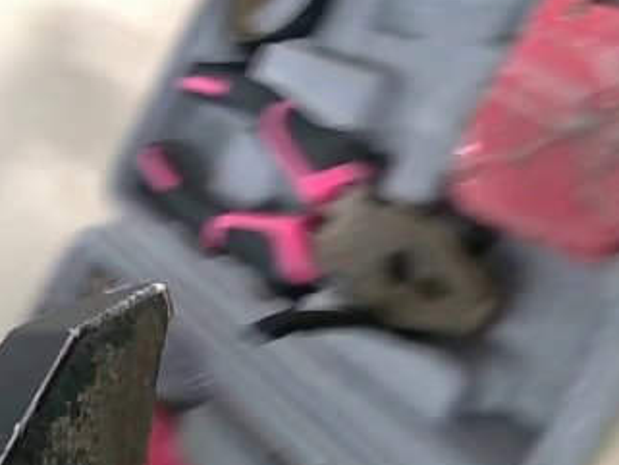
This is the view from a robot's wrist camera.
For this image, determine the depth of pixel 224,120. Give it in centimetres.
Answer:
Roughly 27.1 centimetres.
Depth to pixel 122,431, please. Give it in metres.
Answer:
Roughly 0.083 metres.
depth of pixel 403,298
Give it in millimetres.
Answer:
Roughly 186 millimetres.
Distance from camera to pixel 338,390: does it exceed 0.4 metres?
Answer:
No.
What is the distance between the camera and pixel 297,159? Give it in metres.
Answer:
Roughly 0.220 metres.
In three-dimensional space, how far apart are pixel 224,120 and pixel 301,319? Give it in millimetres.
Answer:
Roughly 100 millimetres.
